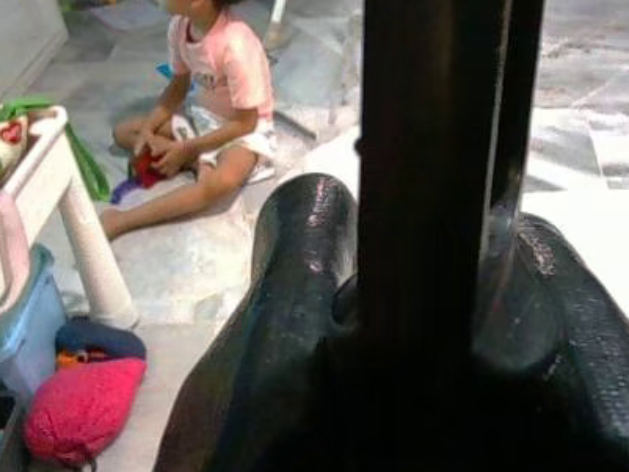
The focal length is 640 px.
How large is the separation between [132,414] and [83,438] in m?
0.09

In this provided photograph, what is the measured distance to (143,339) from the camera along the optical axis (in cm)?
111.5

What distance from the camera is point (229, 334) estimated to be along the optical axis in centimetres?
7.6

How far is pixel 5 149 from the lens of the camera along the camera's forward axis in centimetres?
81.3

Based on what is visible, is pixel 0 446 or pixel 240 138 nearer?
pixel 0 446

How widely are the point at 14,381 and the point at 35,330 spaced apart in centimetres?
8.4

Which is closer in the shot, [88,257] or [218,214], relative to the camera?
[88,257]

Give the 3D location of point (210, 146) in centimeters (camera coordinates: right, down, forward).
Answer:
(-22.3, -19.5, 141.0)

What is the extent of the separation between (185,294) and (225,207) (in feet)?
0.79

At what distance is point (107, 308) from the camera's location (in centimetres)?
107.0

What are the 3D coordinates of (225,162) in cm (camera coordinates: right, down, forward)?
(-18.5, -15.5, 135.2)

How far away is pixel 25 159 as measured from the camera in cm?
82.3

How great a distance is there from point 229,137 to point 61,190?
1.791 feet

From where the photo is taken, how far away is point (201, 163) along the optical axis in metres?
1.41

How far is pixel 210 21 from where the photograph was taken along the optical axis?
128.2cm

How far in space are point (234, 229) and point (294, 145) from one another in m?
0.31

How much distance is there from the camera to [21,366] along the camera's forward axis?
949mm

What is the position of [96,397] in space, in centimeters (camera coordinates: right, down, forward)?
(-31.5, 23.4, 96.6)

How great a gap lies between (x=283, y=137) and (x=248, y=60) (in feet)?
0.82

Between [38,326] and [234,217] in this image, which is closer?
[38,326]

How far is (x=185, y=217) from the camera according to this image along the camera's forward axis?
1.34m
